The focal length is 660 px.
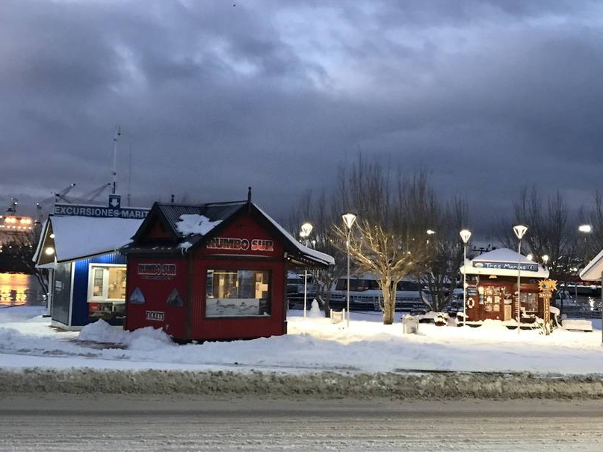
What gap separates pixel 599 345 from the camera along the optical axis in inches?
906

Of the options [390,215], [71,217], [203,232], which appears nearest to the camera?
[203,232]

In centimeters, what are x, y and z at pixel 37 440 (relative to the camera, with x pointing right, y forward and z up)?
(-340, 852, -276)

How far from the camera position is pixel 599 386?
46.3ft

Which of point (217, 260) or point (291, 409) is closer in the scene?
point (291, 409)

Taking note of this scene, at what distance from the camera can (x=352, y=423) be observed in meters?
10.1

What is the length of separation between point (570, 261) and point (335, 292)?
18725 mm

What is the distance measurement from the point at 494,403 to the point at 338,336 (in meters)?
10.8

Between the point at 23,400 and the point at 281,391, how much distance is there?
4.67 meters

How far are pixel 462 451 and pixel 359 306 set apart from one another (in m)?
43.9

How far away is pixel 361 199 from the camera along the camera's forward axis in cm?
3648

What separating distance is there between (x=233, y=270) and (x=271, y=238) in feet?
5.41

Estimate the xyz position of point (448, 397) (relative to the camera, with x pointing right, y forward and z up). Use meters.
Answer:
(2.88, 12.84, -3.36)

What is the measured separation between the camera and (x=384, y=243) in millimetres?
30959

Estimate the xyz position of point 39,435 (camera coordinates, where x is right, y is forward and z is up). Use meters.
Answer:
(-3.47, 8.77, -2.79)

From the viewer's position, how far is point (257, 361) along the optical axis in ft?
53.0

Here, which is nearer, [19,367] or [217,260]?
[19,367]

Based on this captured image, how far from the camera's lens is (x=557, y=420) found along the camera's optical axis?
10846 mm

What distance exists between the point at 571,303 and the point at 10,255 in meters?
56.6

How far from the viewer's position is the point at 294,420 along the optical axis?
10178 mm

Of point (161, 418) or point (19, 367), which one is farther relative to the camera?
point (19, 367)

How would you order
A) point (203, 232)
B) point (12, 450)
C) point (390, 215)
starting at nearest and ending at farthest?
1. point (12, 450)
2. point (203, 232)
3. point (390, 215)

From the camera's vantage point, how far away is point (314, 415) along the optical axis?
10.7 m
